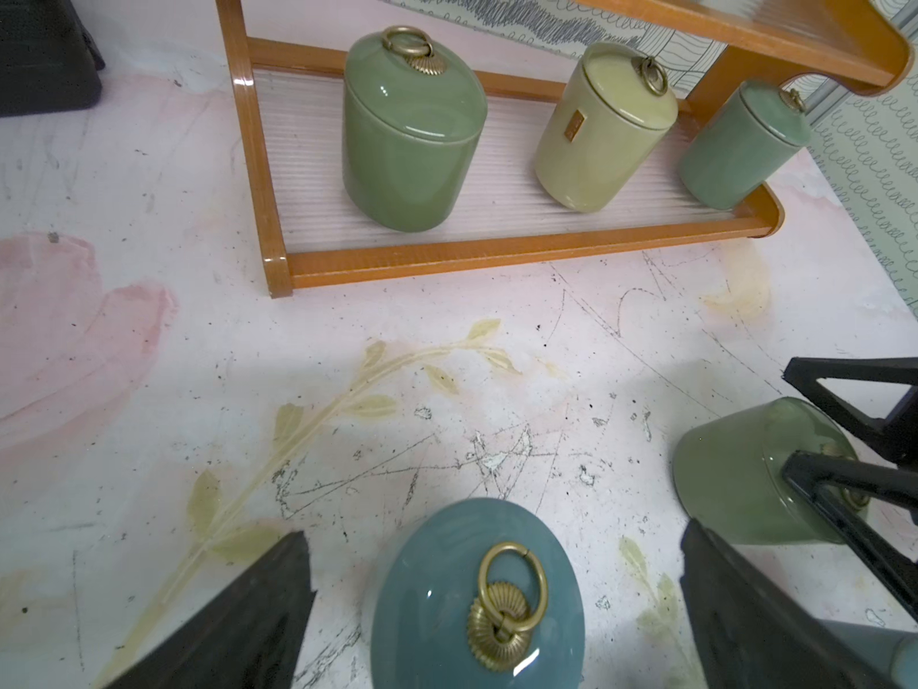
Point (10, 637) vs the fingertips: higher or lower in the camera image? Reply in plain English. Point (10, 637) is lower in the camera image.
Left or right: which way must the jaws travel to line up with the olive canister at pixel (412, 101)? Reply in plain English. In this image, the olive canister at pixel (412, 101) sits on the gripper's left.
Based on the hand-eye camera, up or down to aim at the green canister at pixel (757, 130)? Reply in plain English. To point straight at the green canister at pixel (757, 130), the robot's hand shifts in its camera picture up.
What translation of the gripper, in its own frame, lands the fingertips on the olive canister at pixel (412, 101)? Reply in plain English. Measured from the fingertips in the gripper's own frame, the olive canister at pixel (412, 101) lies 1.6 in to the left, 3.9 in up and 6.0 in forward.
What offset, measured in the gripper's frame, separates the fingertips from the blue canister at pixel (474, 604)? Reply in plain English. In gripper coordinates, the offset from the fingertips to the blue canister at pixel (474, 604) is 0.3 in to the left, 1.3 in down and 0.3 in forward.
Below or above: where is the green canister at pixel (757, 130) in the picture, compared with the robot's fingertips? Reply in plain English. In the picture, the green canister at pixel (757, 130) is above the robot's fingertips.
